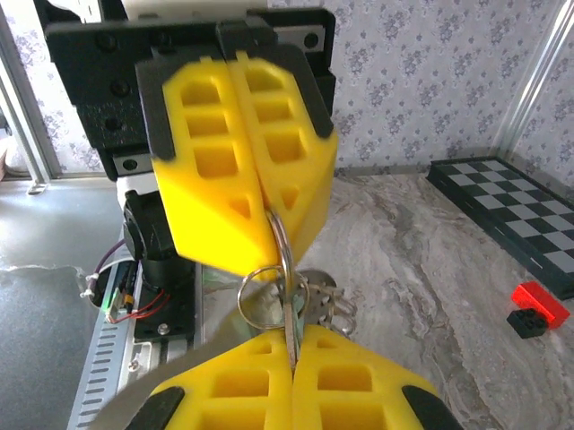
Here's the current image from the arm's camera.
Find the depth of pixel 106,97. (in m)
about 0.12 m
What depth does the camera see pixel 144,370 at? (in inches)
about 15 in
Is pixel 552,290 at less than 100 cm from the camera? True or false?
true
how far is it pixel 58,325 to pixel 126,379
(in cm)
about 12 cm
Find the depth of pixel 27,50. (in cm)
about 56 cm
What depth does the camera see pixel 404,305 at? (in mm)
about 485 mm
